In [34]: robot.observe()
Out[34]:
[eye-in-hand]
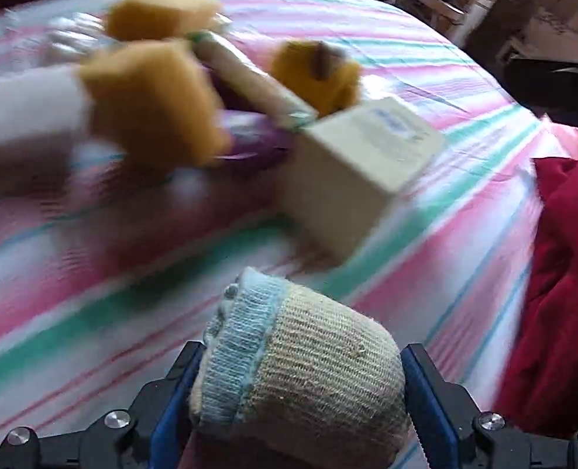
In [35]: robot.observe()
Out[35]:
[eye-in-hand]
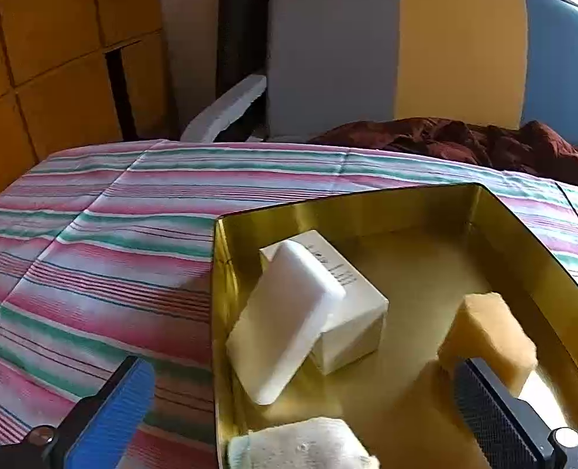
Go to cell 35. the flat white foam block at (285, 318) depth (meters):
0.207
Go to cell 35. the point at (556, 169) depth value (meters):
0.627
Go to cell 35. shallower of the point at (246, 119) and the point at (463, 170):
point at (463, 170)
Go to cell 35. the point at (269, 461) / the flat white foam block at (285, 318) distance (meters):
0.083
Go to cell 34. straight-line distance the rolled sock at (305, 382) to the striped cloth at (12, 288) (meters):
0.131
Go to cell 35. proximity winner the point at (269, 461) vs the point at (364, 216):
point at (269, 461)
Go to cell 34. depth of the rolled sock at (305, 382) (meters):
0.093
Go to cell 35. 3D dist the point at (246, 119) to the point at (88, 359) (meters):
0.956
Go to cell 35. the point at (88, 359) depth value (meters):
0.259
